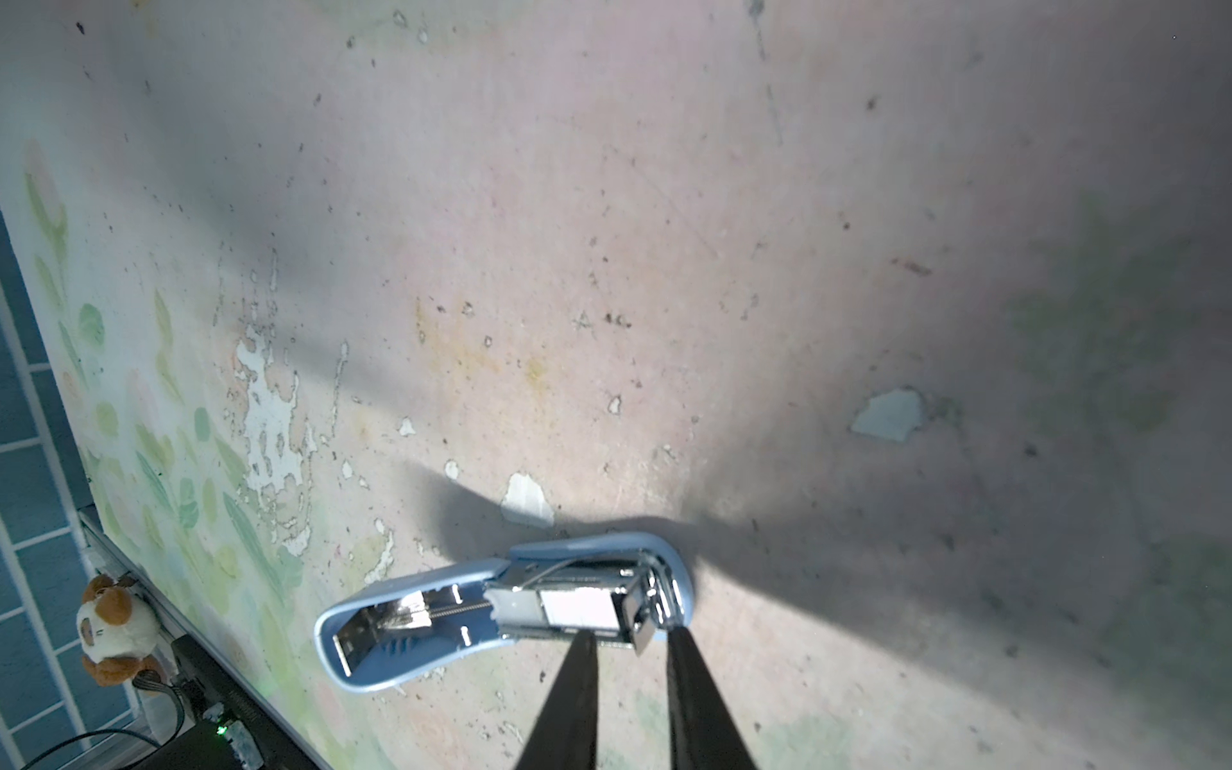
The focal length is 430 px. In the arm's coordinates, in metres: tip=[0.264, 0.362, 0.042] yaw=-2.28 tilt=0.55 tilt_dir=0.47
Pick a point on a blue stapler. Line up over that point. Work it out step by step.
Blue stapler: pixel (609, 586)
Going straight down, the gripper lands at: (654, 603)
Gap right in the picture ≈ -0.009 m
Gap up in the picture ≈ 0.006 m
Picture right, in the arm's axes = (cos(yaw), sin(yaw)) = (cos(-2.28), sin(-2.28)) = (-0.651, -0.759)
Picture up, in the arm's axes = (-sin(yaw), cos(yaw)) = (0.759, -0.651)
Move = gap right · picture right + gap up · picture up = -0.009 · (-0.651, -0.759) + 0.006 · (0.759, -0.651) = (0.010, 0.003) m
Goal = tip + move = (0.264, 0.362) + (0.010, 0.003) = (0.274, 0.365) m
Length of the move = √(0.010² + 0.003²) = 0.010 m
Already lined up (within 0.02 m)? 0.010 < 0.02, so yes
